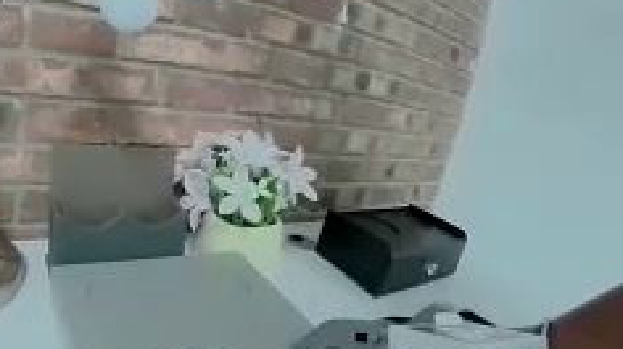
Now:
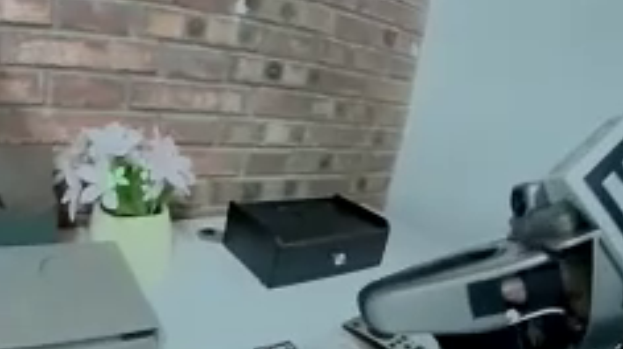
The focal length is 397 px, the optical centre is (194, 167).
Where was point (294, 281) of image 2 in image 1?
[393, 290]
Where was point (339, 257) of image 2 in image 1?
[431, 267]
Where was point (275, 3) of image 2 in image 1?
[371, 15]
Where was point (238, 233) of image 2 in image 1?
[338, 242]
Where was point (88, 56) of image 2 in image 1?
[205, 56]
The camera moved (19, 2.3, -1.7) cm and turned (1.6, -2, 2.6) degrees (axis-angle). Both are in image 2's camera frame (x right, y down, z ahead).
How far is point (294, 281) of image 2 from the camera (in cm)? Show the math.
Same point in image 1: (393, 290)
Lens distortion: too large to triangulate
Depth ≈ 56.7 cm
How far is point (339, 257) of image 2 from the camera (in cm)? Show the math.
Same point in image 1: (431, 267)
Lens distortion: too large to triangulate
Depth ≈ 59.1 cm
